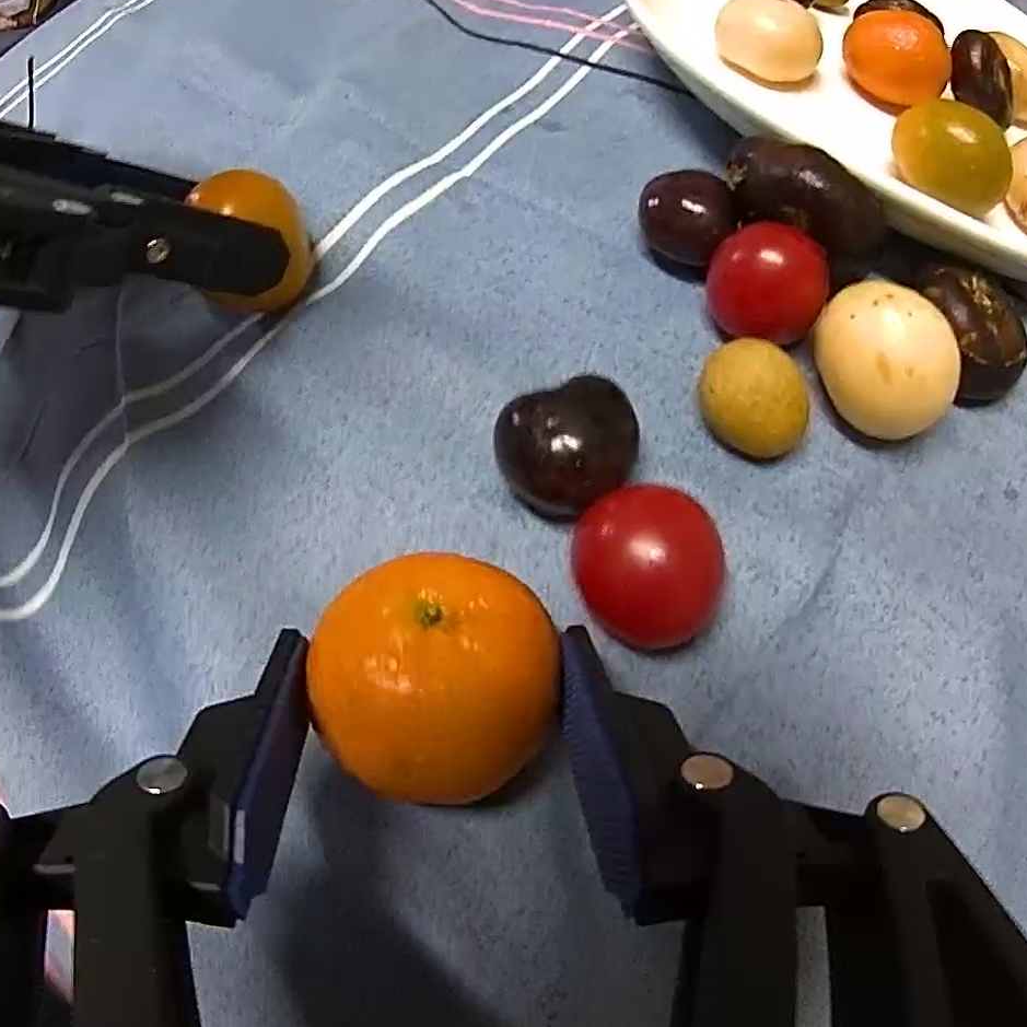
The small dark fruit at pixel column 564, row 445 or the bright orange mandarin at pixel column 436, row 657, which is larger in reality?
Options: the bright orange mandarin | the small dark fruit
the bright orange mandarin
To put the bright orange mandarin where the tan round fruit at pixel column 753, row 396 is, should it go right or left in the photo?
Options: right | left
right
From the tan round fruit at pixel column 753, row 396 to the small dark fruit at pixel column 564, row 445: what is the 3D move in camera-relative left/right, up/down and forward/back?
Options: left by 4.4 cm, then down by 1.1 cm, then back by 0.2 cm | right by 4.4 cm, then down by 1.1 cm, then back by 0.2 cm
left by 4.4 cm, then down by 1.1 cm, then back by 0.2 cm
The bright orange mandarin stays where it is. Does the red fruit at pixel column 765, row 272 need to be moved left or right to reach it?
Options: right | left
left
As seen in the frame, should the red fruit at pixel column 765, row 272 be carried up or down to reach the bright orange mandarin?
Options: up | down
down
